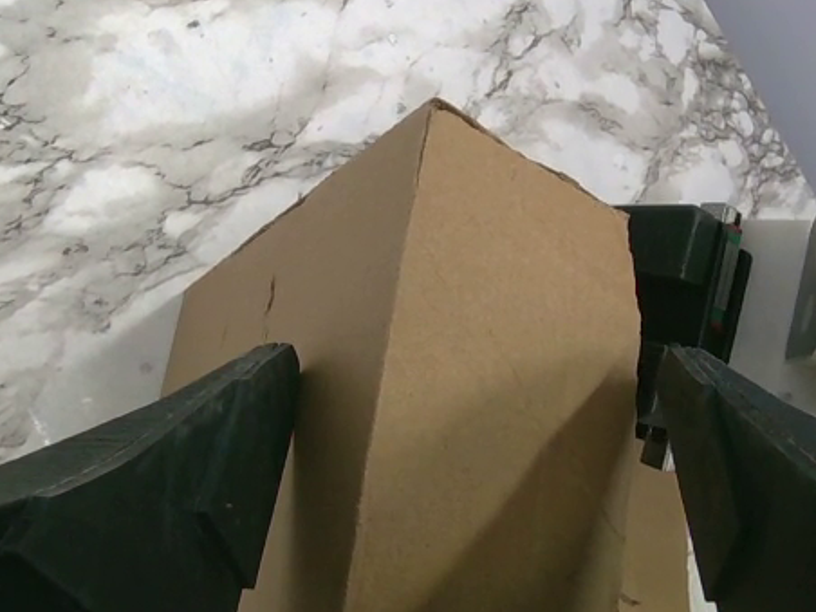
How far left or right of the fingertips is the cardboard at 446,284? 0.5 centimeters left
please estimate depth for the cardboard at 446,284 13.1 centimeters
